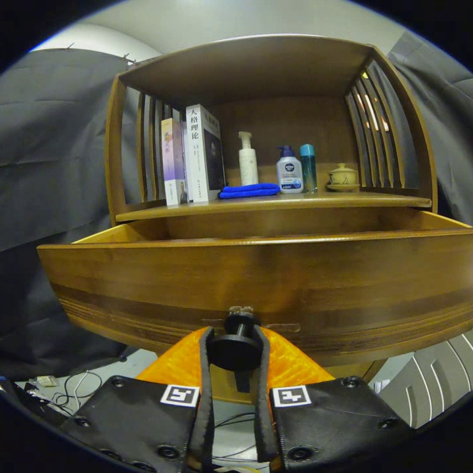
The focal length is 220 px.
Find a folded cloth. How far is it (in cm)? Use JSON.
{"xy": [249, 191], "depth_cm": 46.5}
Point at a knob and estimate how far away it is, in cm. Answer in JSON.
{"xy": [235, 349], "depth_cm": 12.3}
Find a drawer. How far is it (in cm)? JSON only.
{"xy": [274, 282], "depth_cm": 15.3}
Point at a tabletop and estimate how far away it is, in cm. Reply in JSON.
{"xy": [274, 205], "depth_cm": 29.0}
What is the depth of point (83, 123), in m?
0.659
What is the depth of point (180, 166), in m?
0.454
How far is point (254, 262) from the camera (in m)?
0.150
